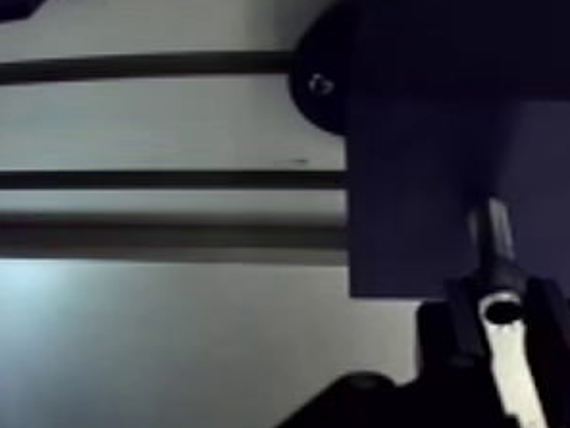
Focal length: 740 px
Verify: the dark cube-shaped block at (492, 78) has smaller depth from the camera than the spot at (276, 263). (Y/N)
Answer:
Y
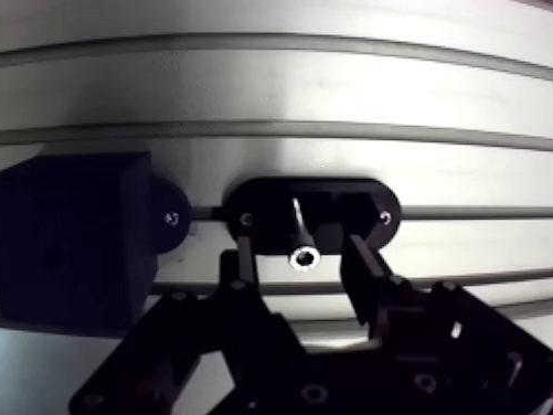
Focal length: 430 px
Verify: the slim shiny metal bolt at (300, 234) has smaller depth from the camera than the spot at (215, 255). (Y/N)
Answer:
Y
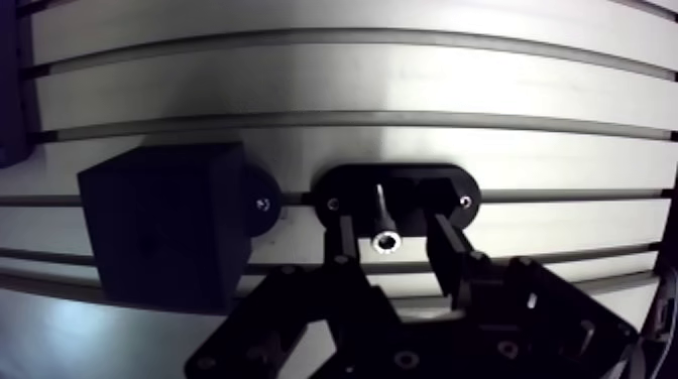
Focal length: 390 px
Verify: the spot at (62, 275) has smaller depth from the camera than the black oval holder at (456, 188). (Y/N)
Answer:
N
